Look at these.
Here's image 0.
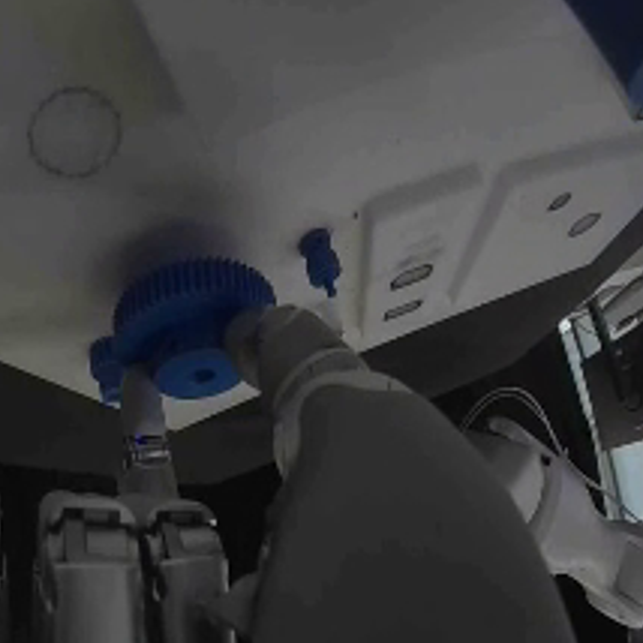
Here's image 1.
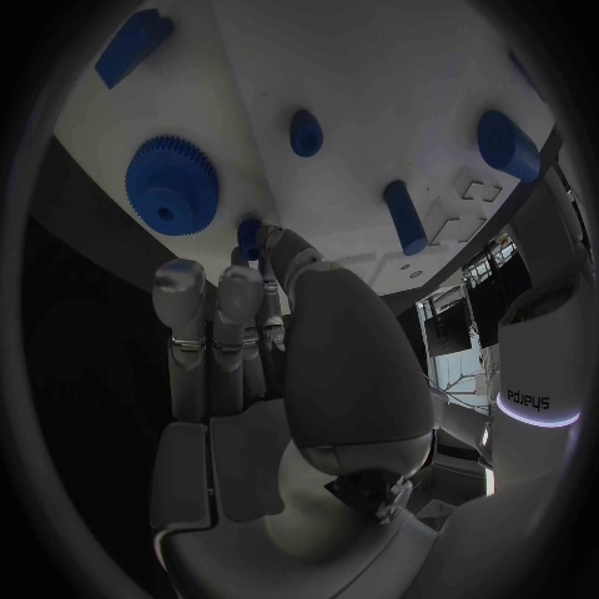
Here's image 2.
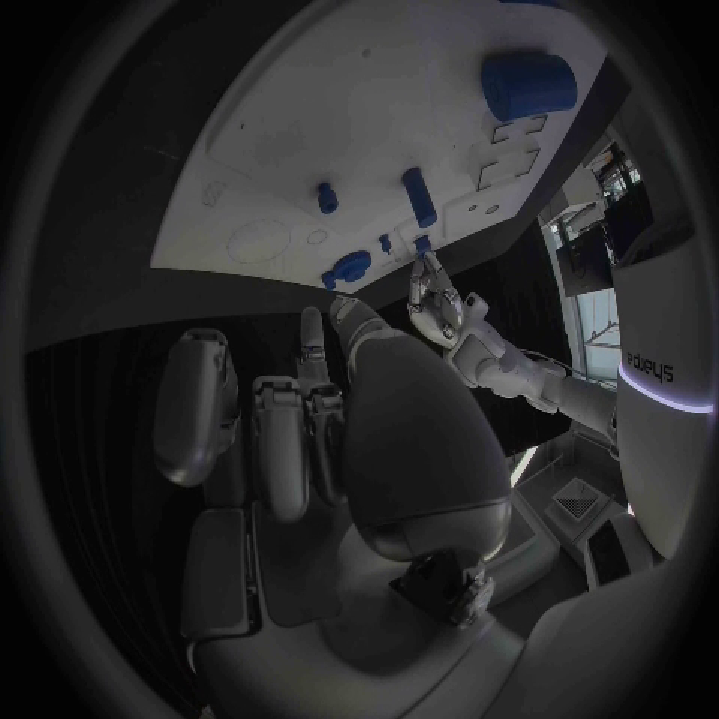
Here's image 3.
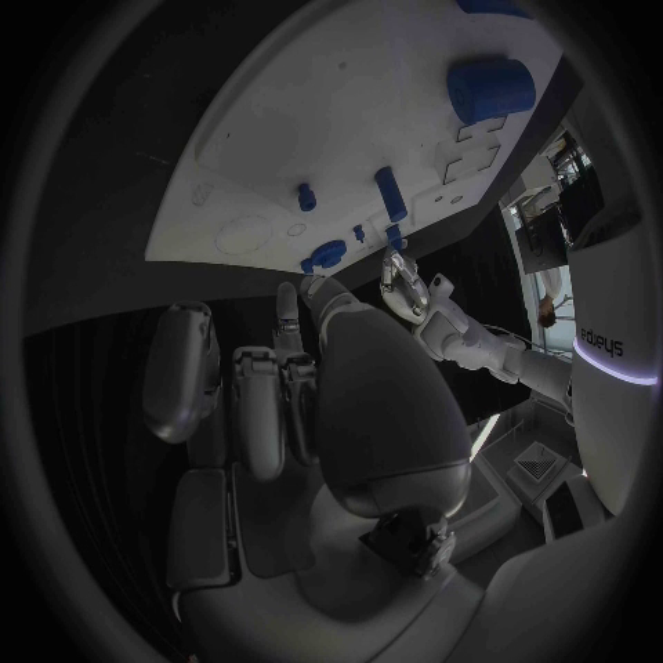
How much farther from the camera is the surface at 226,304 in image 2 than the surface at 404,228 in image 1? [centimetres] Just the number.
17.8
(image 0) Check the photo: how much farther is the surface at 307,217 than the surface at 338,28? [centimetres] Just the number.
7.7
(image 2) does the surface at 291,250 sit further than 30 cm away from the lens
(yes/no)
No.
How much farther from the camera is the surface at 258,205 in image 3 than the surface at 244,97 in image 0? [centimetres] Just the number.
5.7
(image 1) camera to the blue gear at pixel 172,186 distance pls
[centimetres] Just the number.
6.5
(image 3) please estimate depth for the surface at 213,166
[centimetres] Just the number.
7.6
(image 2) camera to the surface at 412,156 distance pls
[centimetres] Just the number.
11.5
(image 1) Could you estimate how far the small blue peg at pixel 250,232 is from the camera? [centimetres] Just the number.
12.2
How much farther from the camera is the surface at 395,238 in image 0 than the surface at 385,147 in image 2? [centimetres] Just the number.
7.6
